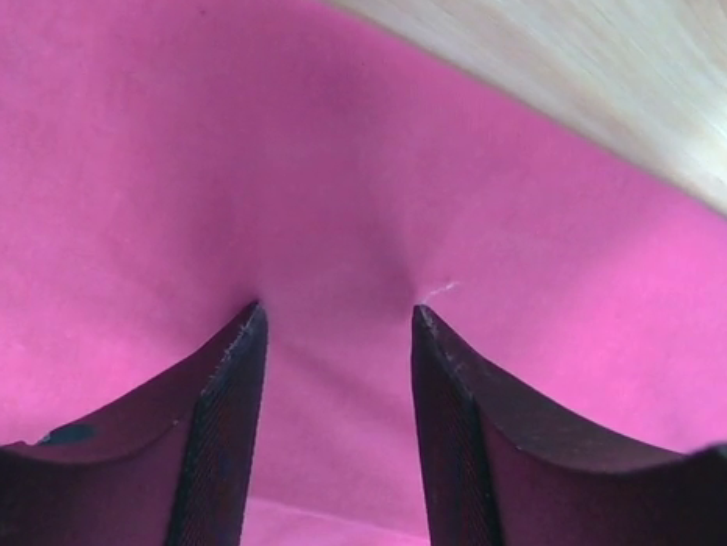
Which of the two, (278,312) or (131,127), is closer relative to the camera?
(131,127)

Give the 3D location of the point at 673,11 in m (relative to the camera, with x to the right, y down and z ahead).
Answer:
(0.069, -0.059, 0.135)

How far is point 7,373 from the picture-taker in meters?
0.146

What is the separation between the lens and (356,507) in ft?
0.649

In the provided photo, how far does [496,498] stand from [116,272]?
0.103 meters

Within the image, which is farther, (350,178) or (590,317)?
(590,317)

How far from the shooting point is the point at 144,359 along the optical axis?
15.2 centimetres

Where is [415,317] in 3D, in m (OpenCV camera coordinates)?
(0.012, 0.010, 0.139)

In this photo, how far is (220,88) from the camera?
122mm

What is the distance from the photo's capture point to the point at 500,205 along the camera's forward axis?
0.495 feet

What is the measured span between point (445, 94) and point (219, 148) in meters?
0.051

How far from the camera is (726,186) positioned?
0.535 feet

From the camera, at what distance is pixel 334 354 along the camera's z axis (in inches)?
6.46

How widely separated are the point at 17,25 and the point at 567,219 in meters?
0.131

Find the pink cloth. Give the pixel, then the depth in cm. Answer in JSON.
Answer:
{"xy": [114, 141], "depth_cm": 12.3}

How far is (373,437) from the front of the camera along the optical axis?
0.601 feet

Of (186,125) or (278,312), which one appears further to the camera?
(278,312)

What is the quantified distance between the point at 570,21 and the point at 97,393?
14.4 cm
